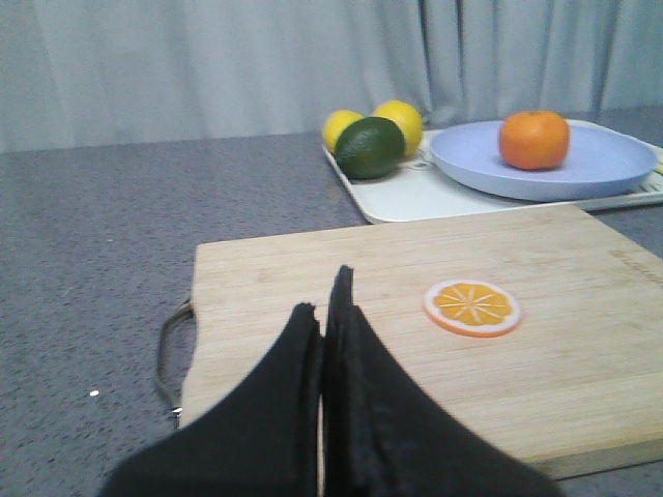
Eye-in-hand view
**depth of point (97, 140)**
71.2 cm.

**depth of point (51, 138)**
69.9 cm.

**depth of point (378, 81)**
75.3 cm.

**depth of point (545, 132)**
52.7 cm.

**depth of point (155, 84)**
69.4 cm.

